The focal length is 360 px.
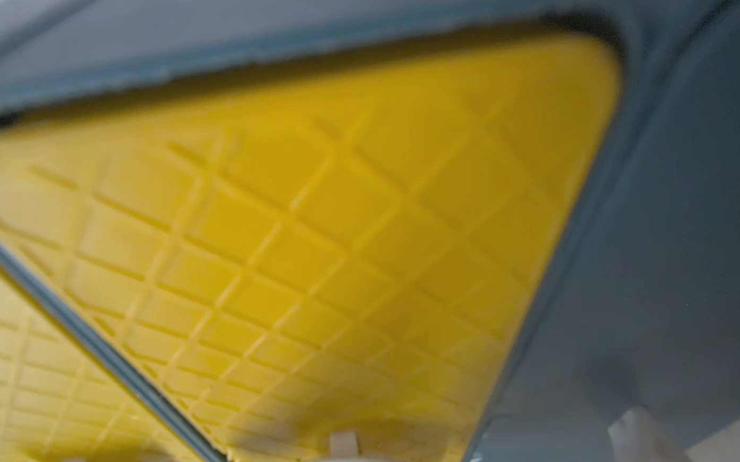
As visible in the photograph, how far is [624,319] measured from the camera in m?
0.072

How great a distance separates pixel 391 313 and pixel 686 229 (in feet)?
0.145

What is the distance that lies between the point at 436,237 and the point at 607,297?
3.6 centimetres

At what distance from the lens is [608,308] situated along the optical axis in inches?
2.73

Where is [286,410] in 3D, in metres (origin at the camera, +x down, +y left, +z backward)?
(0.038, 0.019, -0.074)

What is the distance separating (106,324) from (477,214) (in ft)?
0.194

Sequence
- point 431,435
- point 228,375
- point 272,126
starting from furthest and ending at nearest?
1. point 431,435
2. point 228,375
3. point 272,126

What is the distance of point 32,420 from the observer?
0.065 metres

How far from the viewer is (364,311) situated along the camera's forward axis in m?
0.059

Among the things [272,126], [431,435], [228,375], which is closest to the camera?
[272,126]

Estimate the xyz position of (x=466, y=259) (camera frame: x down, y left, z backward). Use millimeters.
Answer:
(4, -14, -56)

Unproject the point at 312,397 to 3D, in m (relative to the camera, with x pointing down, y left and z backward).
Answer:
(0.034, 0.013, -0.072)

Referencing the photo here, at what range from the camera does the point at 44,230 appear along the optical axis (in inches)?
1.61

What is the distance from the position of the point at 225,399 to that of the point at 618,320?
7.8 centimetres

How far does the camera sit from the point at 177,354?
59mm

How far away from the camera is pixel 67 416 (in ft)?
0.215

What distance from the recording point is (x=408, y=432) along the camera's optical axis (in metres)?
0.088

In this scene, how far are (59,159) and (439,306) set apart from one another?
0.057 m

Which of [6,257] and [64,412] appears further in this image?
[64,412]

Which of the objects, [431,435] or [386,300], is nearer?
[386,300]

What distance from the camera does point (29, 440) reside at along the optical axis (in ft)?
0.229

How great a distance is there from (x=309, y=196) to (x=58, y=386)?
64 millimetres
